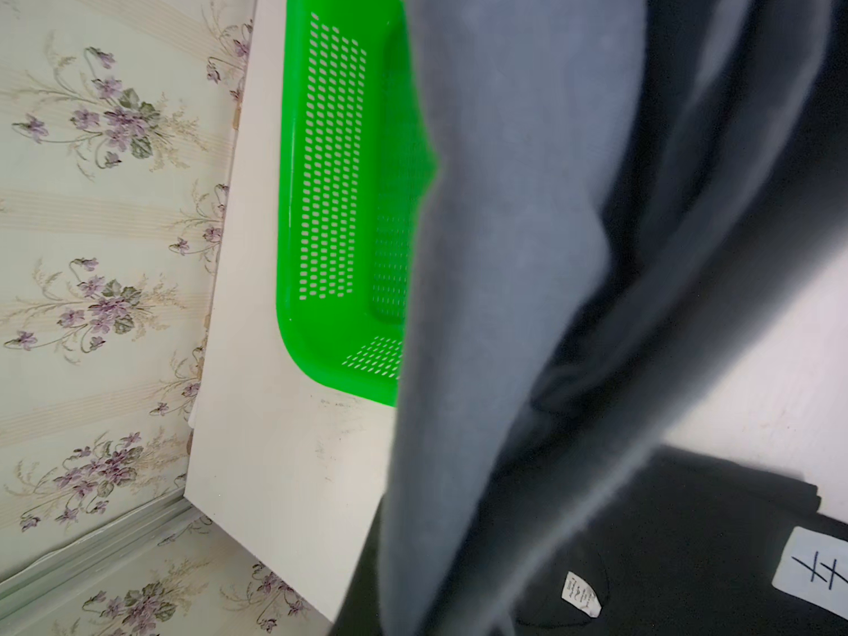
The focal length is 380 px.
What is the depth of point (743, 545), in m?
0.287
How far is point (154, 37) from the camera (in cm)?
42.1
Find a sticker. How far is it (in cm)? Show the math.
Pixel: (827, 571)
Endpoints: (816, 604), (842, 540)
Apparent size = √((842 − 816)² + (604 − 540)²) = 69 px
True size ≈ 4.8 cm
Depth = focal length × true size / apparent size = 380 × 4.8 / 69 = 26.4 cm
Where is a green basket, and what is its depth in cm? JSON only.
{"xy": [359, 166], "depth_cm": 39.3}
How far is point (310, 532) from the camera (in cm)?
49.0
